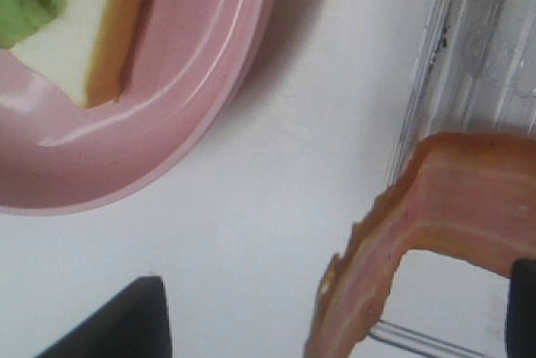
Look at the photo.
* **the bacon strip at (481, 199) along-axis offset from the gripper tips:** 7.3 cm
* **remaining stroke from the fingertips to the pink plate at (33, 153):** 11.3 cm
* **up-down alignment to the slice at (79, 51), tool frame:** 3.6 cm up
